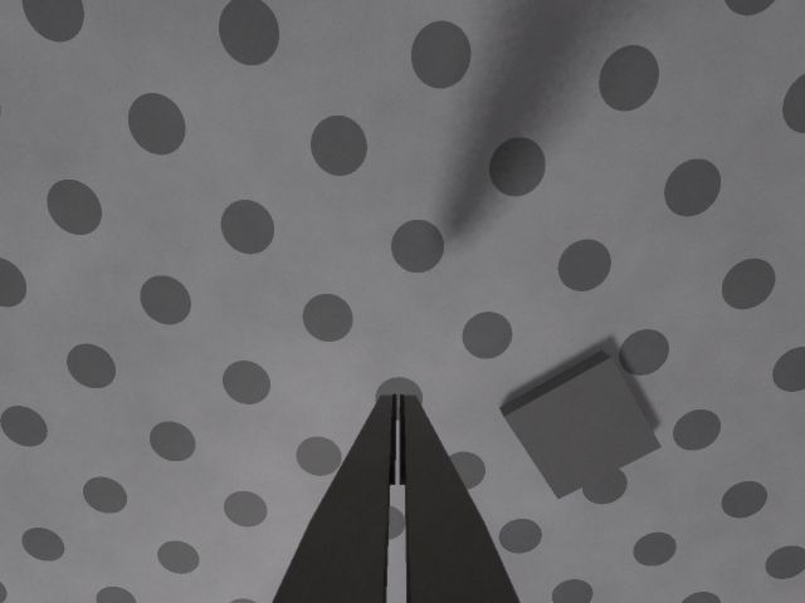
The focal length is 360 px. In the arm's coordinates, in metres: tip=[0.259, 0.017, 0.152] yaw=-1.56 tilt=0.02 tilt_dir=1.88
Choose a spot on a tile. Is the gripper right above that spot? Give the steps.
Tile: pixel (580, 425)
Spot straight below the gripper: (400, 346)
Gap right in the image ≈ 0.089 m
Gap up in the image ≈ -0.037 m
Image right, in the arm's axes = (cos(yaw), sin(yaw)) = (cos(-1.56), sin(-1.56)) = (0.011, -1.000)
Image up, in the arm's axes = (-sin(yaw), cos(yaw)) = (1.000, 0.011)
Move = gap right × image right + gap up × image up = 0.089 × (0.011, -1.000) + (-0.037) × (1.000, 0.011) = (-0.036, -0.089) m
New position = tip + move = (0.259, 0.017) + (-0.036, -0.089) = (0.223, -0.072) m
Length of the move = √((-0.036)² + (-0.089)²) = 0.096 m
Lined up (within 0.02 m)? 0.096 ≥ 0.02, so no
